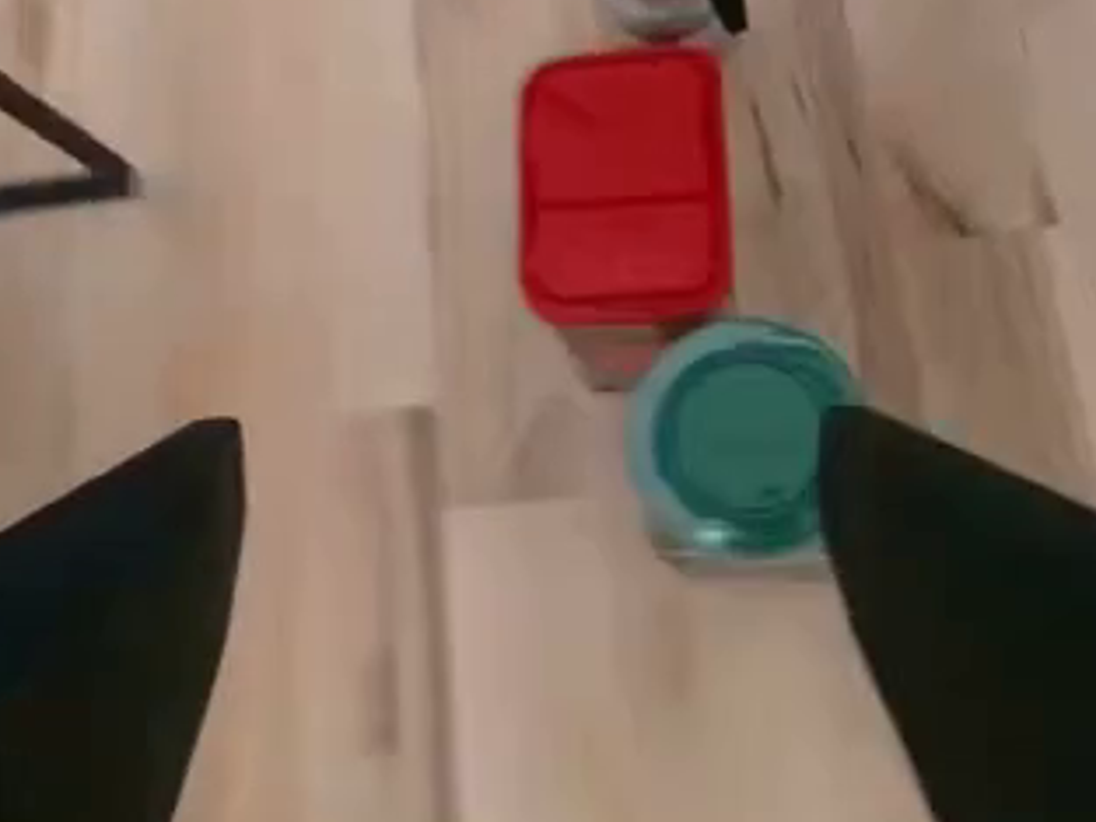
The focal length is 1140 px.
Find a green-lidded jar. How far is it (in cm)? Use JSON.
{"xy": [744, 386], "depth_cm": 21.2}
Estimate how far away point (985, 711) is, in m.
0.080
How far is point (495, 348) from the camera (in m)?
0.339
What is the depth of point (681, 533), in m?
0.206
